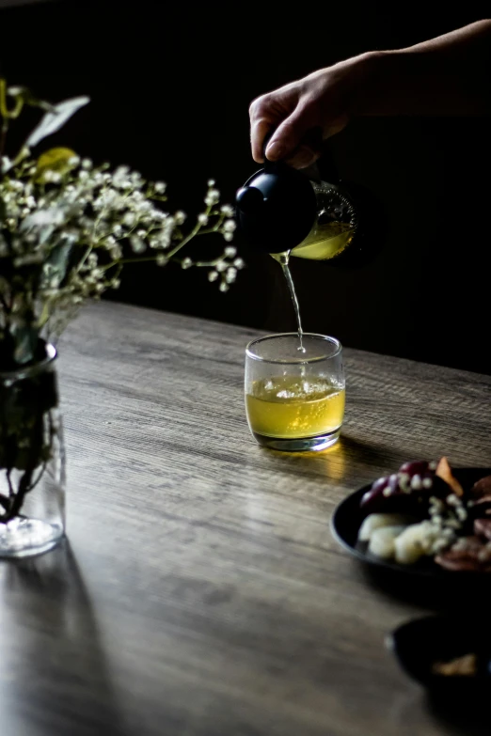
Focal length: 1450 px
The true width of the glass tumbler is 78 mm.
The estimated depth of the glass rim at x=298, y=359 from the camera is 1196 mm.
The longest side of the glass rim at x=298, y=359 is approximately 77 mm.
